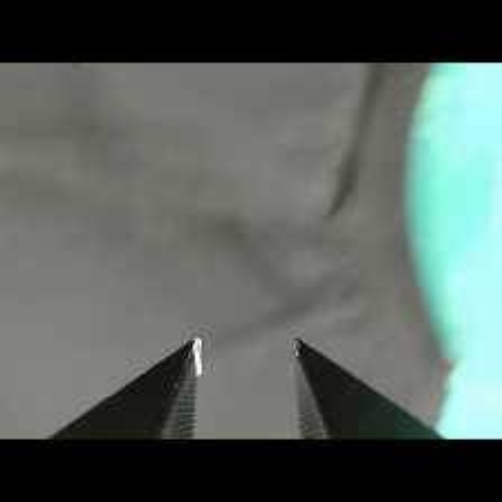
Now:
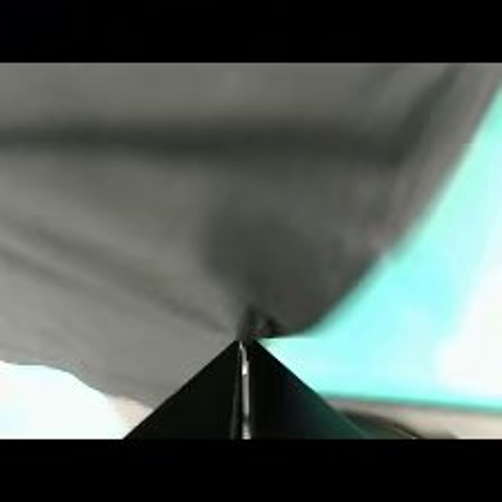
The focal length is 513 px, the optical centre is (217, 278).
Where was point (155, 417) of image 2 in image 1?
on the gripper
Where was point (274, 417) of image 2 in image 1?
on the gripper
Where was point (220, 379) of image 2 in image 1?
on the gripper
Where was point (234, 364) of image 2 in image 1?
on the gripper
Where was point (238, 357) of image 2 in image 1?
on the gripper
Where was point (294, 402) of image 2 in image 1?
on the gripper
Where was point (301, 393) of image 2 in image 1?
on the gripper
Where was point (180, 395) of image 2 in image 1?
on the gripper
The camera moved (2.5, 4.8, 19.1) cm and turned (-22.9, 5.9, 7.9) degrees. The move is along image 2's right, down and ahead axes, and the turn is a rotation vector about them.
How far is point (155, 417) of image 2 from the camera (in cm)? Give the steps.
Match in image 1: it moves with the camera, so can't triangulate
Depth by eye ≈ 11.2 cm
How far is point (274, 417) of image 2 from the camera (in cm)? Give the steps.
Match in image 1: it moves with the camera, so can't triangulate
Depth by eye ≈ 11.1 cm
